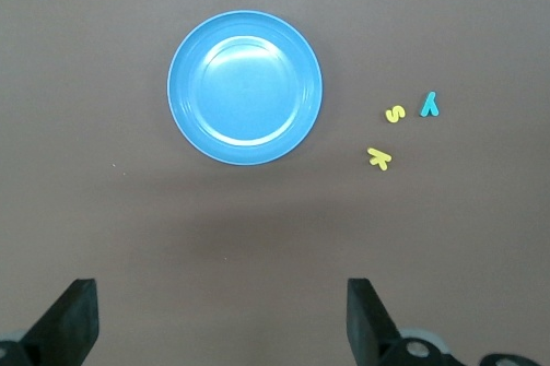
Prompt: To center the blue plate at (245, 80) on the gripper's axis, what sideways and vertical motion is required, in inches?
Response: Right 0.1 inches; up 3.6 inches.

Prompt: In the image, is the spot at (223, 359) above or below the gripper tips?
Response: Below.

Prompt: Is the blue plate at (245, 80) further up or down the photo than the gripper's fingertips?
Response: Up.

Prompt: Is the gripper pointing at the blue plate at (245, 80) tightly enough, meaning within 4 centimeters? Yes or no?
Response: No.

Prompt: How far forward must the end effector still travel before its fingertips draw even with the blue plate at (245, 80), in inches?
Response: Roughly 15.9 inches.

